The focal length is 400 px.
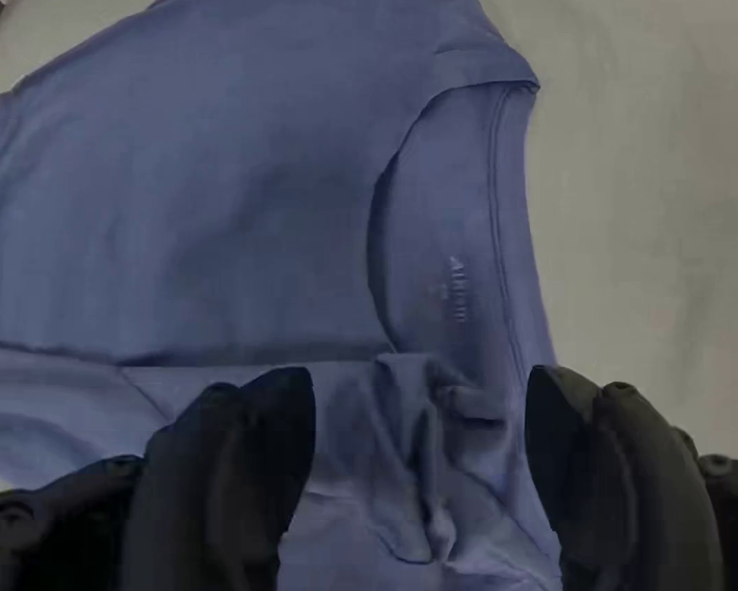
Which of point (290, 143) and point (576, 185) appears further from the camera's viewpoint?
point (290, 143)

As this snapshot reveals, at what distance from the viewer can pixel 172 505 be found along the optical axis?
0.195ft

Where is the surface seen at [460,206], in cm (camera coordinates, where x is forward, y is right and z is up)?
(16.3, 3.9, 3.8)

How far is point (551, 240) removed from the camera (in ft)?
0.48

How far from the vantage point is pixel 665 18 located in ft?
0.49

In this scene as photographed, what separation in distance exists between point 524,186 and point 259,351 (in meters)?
0.15

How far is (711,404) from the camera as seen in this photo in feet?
0.39

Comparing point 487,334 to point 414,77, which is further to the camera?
point 414,77

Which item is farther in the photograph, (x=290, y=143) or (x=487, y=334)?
(x=290, y=143)

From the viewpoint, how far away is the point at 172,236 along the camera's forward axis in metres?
0.22

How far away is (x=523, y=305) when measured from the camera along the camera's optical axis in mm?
147

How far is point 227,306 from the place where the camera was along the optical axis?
20.8 cm

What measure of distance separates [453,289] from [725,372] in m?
0.13

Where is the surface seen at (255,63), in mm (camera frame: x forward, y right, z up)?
(226, -81, 149)

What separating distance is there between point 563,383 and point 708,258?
0.10 meters

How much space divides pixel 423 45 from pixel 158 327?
224 mm

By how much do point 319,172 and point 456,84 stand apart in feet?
0.28

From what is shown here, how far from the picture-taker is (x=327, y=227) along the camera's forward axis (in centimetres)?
19.6

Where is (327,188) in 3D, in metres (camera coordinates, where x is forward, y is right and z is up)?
(0.200, -0.022, 0.054)

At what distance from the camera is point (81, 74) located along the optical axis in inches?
10.94

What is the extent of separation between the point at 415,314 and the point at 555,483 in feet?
0.32
